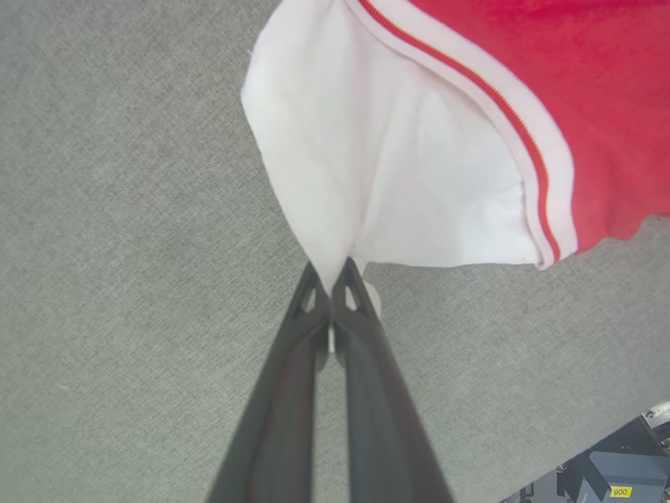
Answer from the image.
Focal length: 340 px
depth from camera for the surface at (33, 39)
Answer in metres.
0.159 m

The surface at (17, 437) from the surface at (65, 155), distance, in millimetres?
182 mm

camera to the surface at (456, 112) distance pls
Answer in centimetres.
13.3 cm

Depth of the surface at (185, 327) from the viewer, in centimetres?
17.5 cm

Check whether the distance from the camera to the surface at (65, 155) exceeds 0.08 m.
Yes

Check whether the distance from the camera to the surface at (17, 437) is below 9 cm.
No

